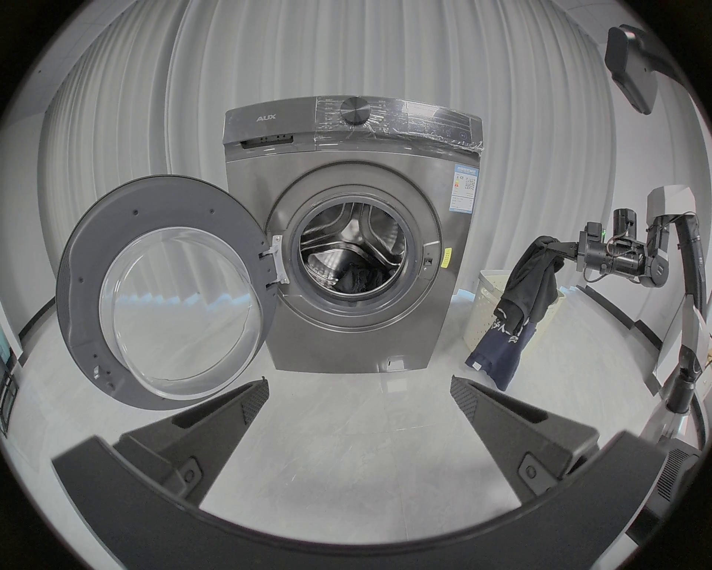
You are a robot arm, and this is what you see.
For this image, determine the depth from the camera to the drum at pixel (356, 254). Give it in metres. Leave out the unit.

0.76

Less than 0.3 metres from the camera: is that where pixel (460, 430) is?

No

